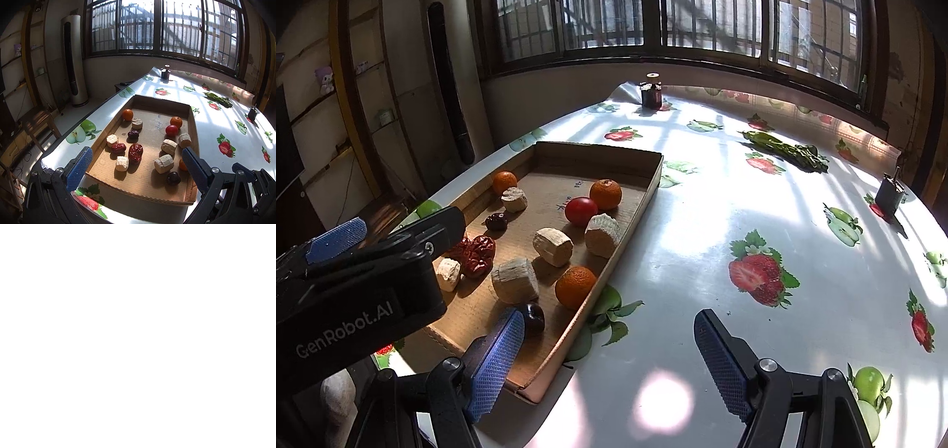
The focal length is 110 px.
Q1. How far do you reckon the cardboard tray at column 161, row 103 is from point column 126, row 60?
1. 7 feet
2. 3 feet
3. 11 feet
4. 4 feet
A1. 4.

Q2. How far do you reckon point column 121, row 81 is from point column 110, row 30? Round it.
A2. 3 feet

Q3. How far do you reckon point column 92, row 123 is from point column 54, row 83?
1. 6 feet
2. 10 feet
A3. 1.

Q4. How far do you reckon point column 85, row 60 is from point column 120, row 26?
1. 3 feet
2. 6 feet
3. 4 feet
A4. 1.

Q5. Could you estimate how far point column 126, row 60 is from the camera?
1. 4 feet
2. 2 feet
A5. 1.

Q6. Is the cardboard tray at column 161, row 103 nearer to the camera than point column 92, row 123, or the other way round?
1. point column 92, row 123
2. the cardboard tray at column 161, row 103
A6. 1.

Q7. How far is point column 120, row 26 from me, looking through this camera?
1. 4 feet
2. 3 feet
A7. 1.

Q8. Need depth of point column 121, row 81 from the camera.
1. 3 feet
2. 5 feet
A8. 2.

